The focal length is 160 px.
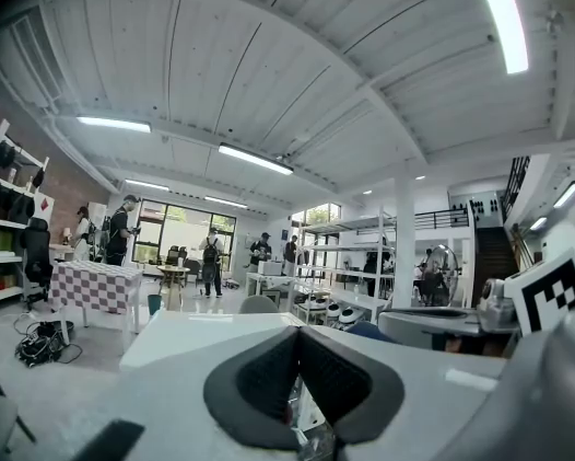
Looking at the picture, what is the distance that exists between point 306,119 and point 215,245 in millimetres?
3220

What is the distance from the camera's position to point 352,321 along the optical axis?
2177 mm

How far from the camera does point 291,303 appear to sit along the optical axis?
3.208 m

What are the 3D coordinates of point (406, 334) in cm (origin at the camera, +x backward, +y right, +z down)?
(-10.4, 10.0, 8.7)

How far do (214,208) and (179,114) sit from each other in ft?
10.587

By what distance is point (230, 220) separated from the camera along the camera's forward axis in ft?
16.506

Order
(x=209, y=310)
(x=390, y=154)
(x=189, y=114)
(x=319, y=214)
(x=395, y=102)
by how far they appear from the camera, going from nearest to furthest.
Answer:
(x=395, y=102), (x=189, y=114), (x=390, y=154), (x=209, y=310), (x=319, y=214)

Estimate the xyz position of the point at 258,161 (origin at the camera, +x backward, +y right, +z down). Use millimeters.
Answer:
(-2439, -446, -1055)

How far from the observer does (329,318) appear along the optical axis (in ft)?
7.668

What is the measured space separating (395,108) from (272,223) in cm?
443.5

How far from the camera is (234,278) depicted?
4863mm

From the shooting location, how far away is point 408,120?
5.111 feet

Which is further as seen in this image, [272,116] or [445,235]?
[445,235]

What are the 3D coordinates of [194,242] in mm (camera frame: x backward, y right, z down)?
(-4666, -2834, 331)

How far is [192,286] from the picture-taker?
428.0cm

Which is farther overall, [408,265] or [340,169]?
[340,169]

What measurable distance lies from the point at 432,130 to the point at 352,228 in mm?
2091

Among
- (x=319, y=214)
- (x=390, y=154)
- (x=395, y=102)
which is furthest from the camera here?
(x=319, y=214)

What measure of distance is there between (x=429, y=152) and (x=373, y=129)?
1.024 metres

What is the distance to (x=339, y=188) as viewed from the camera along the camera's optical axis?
11.615ft

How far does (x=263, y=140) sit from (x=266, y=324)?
269.2cm

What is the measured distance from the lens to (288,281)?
318.3cm

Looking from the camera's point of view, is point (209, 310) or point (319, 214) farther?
point (319, 214)
